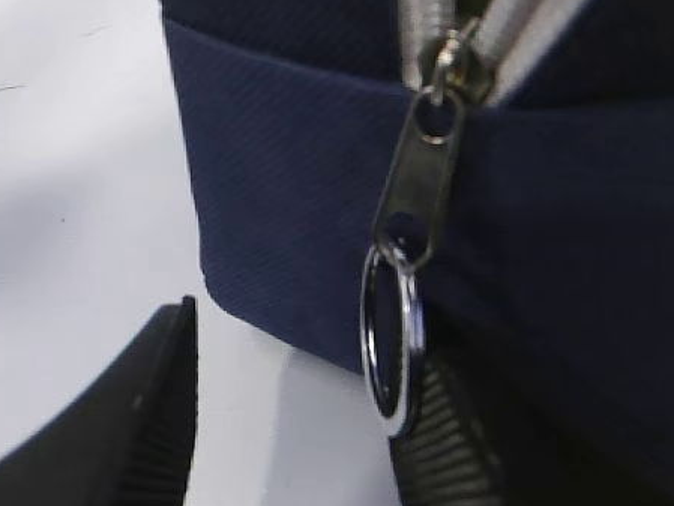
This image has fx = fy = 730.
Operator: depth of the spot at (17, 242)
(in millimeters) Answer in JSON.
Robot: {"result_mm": 229}
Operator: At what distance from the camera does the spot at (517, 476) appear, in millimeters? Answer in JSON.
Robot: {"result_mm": 75}
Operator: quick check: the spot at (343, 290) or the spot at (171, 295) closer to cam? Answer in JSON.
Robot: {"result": "spot at (343, 290)"}
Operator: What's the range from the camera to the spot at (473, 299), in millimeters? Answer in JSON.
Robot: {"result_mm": 115}
